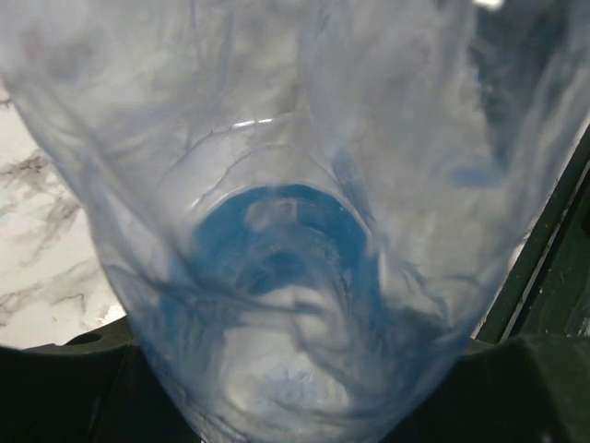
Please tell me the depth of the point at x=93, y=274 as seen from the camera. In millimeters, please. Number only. 227
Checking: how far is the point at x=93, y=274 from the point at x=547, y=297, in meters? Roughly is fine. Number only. 0.39
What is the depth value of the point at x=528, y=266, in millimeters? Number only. 352
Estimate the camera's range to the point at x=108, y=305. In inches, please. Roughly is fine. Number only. 9
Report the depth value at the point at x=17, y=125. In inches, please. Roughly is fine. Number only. 9
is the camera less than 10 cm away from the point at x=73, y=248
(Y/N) N
